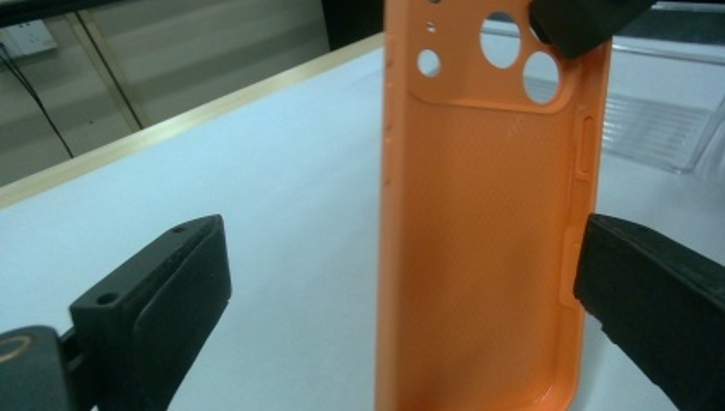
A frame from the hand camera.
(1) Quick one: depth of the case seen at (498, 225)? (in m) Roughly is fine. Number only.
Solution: 0.13
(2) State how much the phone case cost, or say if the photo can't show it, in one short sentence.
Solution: I can't tell the phone case's price from this photo.
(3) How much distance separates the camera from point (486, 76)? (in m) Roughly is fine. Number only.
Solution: 0.12
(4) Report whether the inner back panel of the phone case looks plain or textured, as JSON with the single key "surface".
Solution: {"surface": "textured"}
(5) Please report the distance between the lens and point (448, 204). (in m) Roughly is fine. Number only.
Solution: 0.12
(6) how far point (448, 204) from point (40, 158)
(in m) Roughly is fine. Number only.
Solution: 1.47
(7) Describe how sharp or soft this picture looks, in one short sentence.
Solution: The picture looks somewhat soft and grainy.
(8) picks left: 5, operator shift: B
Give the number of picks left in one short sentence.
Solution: There are 5 picks left.
